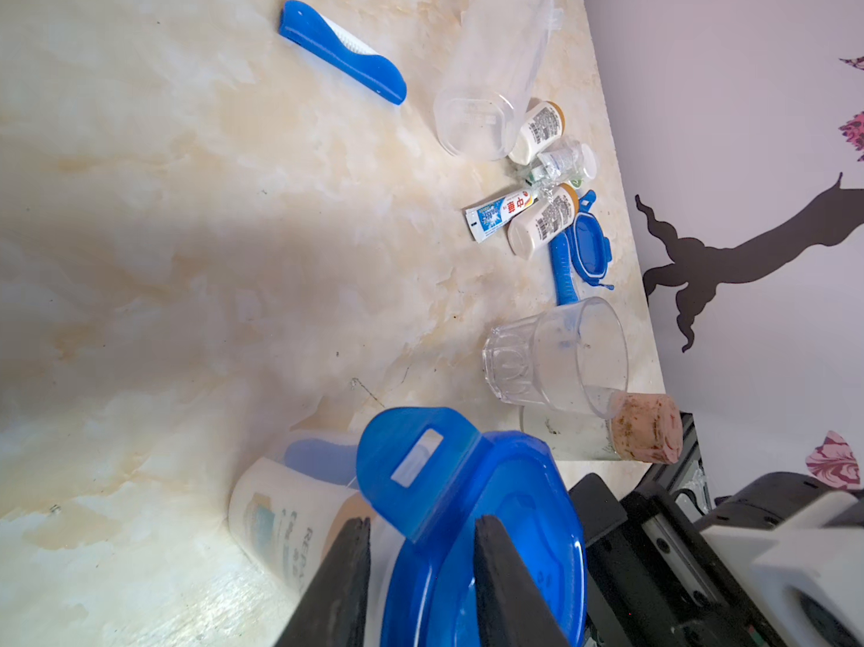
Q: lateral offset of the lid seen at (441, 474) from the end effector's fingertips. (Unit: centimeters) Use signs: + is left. -0.6
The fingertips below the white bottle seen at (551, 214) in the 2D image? yes
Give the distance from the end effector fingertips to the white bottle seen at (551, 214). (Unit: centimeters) 36.1
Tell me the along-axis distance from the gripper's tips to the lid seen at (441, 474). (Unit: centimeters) 1.2
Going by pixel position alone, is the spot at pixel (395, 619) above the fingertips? no
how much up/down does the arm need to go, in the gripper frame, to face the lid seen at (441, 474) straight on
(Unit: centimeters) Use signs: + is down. -0.8
